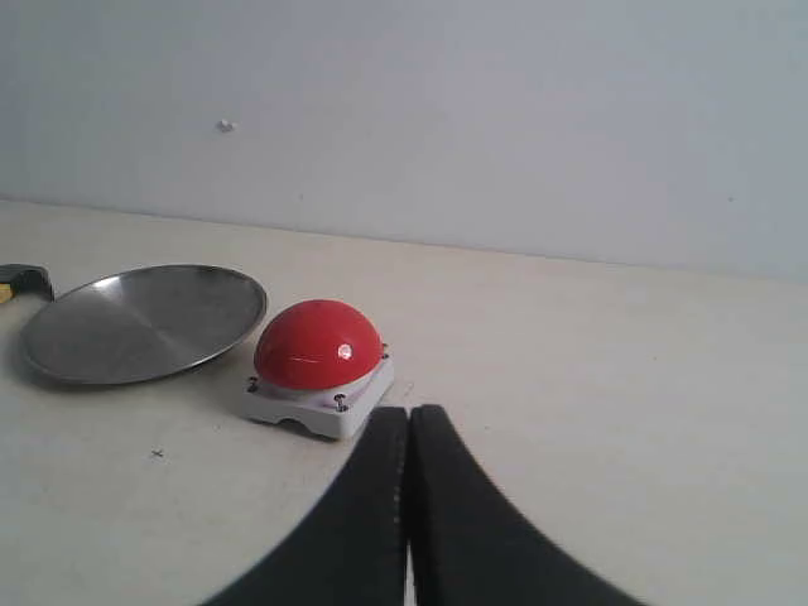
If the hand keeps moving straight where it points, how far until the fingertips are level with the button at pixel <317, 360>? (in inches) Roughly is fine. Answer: Estimated 10 in.
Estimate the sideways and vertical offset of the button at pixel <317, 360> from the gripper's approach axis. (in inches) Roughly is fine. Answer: Move 2 in to the left and 5 in down.
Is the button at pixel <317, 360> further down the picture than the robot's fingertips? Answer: No.
